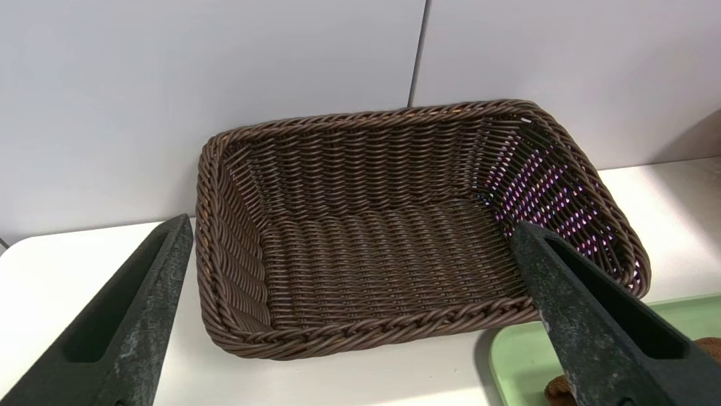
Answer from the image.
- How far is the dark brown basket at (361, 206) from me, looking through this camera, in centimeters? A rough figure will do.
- Roughly 42 cm.
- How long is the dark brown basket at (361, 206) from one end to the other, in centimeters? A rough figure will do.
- Roughly 29 cm.
